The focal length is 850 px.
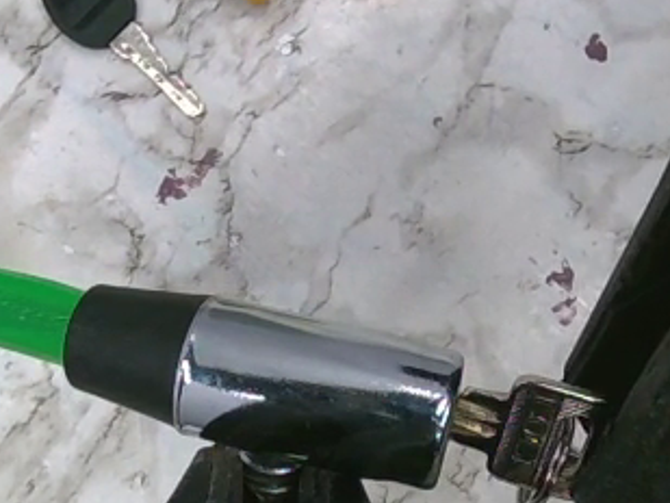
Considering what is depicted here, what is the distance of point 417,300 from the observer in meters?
0.291

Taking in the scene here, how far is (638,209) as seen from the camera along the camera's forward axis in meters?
0.300

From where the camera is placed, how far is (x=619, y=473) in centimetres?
11.0

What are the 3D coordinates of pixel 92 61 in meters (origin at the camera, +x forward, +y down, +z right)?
(0.287, -0.061, -0.080)

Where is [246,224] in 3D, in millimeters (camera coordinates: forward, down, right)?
(287, -8, -30)

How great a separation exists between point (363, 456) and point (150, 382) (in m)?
0.032

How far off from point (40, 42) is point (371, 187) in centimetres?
11.9

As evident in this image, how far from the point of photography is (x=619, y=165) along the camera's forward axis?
30.0 cm

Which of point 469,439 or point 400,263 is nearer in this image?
point 469,439

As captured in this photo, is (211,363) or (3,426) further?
(3,426)

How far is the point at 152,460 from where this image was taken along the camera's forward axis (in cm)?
27.8

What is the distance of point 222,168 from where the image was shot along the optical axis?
288mm

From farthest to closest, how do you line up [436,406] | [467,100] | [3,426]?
1. [467,100]
2. [3,426]
3. [436,406]

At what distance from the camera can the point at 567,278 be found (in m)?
0.296

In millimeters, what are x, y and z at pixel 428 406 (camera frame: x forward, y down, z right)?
(117, 22, 13)

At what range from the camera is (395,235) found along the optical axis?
29.1 cm

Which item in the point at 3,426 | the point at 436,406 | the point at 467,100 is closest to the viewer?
the point at 436,406

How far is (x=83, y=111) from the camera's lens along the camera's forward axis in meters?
0.285

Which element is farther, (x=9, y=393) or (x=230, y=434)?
(x=9, y=393)

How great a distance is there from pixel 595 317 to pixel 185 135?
7.09 inches

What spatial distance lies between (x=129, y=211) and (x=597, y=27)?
0.171 metres

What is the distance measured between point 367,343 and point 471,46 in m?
0.198

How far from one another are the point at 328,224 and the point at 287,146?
2.9cm
